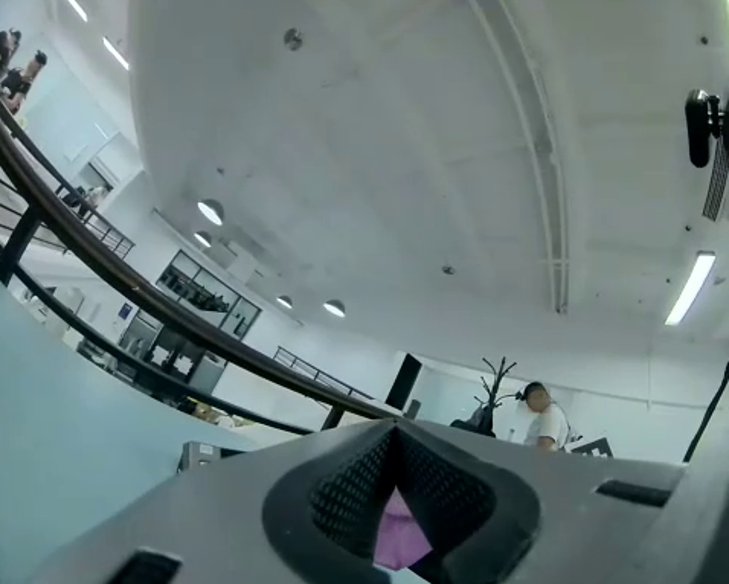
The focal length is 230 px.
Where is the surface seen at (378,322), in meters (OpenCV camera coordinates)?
(0.324, 0.702, 5.266)

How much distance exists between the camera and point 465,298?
4284mm

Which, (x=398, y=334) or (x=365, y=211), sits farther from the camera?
(x=398, y=334)

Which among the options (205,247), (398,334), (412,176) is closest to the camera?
(412,176)

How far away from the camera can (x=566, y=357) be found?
274.1 cm

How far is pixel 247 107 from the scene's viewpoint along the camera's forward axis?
2.697 meters

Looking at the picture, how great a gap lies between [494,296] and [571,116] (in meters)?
3.159

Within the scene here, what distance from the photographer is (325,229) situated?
4376mm

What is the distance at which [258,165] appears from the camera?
3604 millimetres

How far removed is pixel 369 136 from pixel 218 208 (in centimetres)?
255.0

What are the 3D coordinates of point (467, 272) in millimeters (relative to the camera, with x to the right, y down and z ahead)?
(1727, -349, 3647)

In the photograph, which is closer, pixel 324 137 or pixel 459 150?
pixel 459 150

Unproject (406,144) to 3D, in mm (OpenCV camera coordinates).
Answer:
(441, -1728, 2411)

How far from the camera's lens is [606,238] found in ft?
6.022

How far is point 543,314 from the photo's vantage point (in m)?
3.281

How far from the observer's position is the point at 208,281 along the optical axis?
647.9 centimetres

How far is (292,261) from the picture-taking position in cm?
578.3

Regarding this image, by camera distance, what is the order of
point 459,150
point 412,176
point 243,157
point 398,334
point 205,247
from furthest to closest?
point 205,247, point 398,334, point 243,157, point 412,176, point 459,150

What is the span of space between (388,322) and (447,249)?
2.293 metres

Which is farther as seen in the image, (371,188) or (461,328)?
(461,328)

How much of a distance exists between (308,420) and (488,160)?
236.88 inches

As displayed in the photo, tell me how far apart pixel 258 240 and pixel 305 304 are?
2.355 meters

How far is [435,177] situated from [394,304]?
3.146 metres
